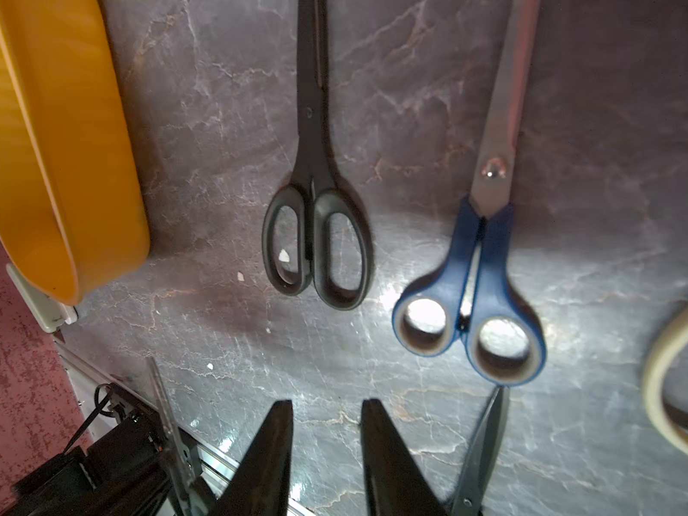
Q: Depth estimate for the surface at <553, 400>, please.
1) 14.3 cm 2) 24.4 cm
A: 1) 14.3 cm
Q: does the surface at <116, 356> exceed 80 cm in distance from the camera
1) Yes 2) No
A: 2) No
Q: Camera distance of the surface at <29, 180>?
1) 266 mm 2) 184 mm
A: 1) 266 mm
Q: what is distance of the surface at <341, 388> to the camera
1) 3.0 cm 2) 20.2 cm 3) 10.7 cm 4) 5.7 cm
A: 2) 20.2 cm
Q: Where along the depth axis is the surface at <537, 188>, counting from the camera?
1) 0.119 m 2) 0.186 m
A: 1) 0.119 m
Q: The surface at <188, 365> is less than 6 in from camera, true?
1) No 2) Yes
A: 1) No
